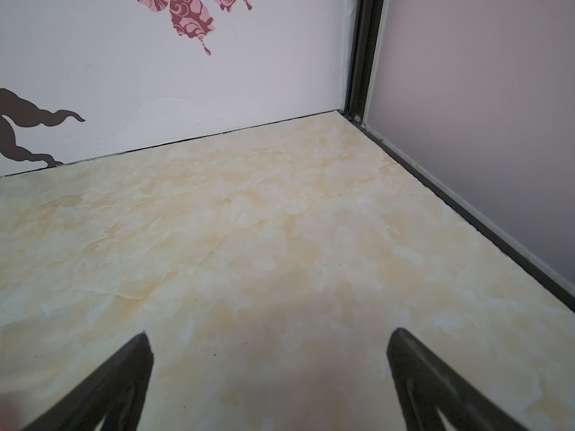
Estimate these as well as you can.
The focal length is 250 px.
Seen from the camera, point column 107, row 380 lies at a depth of 0.07 metres.
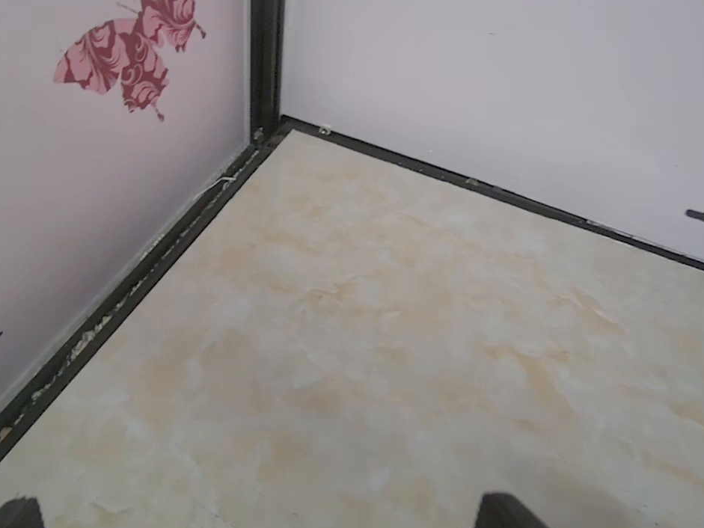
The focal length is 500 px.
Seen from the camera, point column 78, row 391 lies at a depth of 0.35 metres.
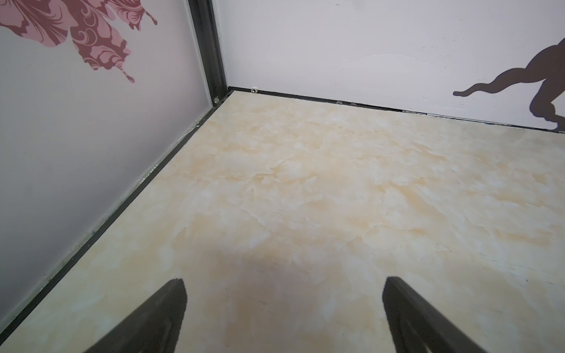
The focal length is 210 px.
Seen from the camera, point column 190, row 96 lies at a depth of 0.40 metres.
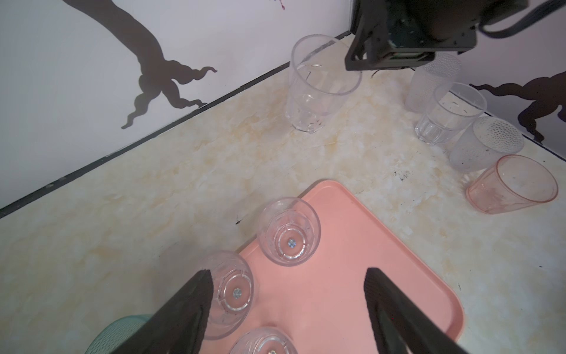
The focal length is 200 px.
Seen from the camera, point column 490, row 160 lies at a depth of 0.32 metres.
